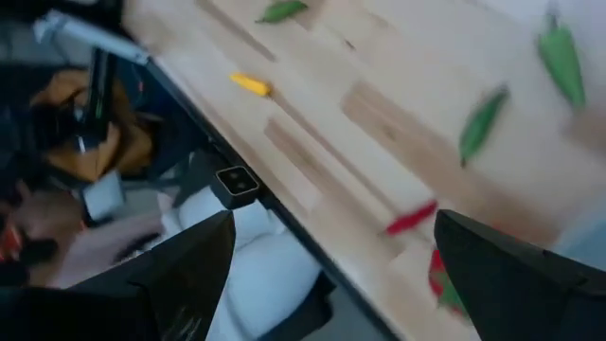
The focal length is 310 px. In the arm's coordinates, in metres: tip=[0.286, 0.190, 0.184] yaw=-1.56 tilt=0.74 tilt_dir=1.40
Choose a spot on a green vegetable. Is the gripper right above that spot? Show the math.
Green vegetable: pixel (476, 132)
Where the gripper would land: (476, 156)
Gap right in the picture ≈ 0.001 m
Gap up in the picture ≈ 0.021 m
Picture right, in the arm's axes = (cos(yaw), sin(yaw)) = (cos(-1.56), sin(-1.56)) = (0.011, -1.000)
Picture up, in the arm's axes = (-sin(yaw), cos(yaw)) = (1.000, 0.011)
Move = gap right * picture right + gap up * picture up = 0.001 * (0.011, -1.000) + 0.021 * (1.000, 0.011) = (0.021, -0.001) m
Goal = tip + move = (0.286, 0.190) + (0.021, -0.001) = (0.307, 0.189) m
Length of the move = sqrt(0.021^2 + (-0.001)^2) = 0.021 m
Lined up (within 0.02 m)? 0.021 >= 0.02, so no
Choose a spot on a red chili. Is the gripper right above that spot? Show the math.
Red chili: pixel (411, 219)
Where the gripper would land: (476, 156)
Gap right in the picture ≈ -0.044 m
Gap up in the picture ≈ -0.062 m
Picture right, in the arm's axes = (cos(yaw), sin(yaw)) = (cos(-1.56), sin(-1.56)) = (0.011, -1.000)
Picture up, in the arm's axes = (-sin(yaw), cos(yaw)) = (1.000, 0.011)
Move = gap right * picture right + gap up * picture up = -0.044 * (0.011, -1.000) + (-0.062) * (1.000, 0.011) = (-0.062, 0.043) m
Goal = tip + move = (0.286, 0.190) + (-0.062, 0.043) = (0.224, 0.233) m
Length of the move = sqrt((-0.062)^2 + 0.043^2) = 0.075 m
Lined up (within 0.02 m)? 0.075 >= 0.02, so no
